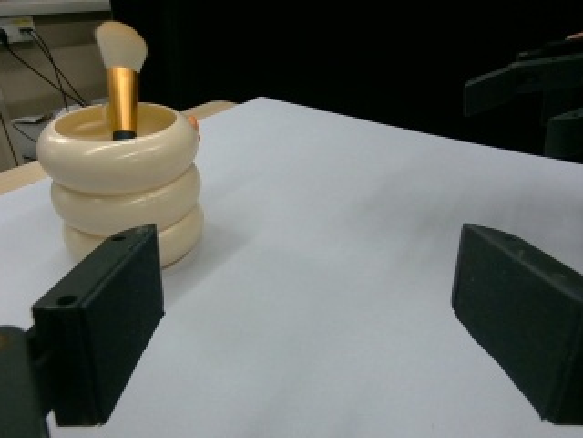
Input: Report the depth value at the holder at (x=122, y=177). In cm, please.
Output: 23.4
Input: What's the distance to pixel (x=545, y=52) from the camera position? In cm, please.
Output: 29.2
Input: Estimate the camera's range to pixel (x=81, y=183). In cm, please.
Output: 23.3
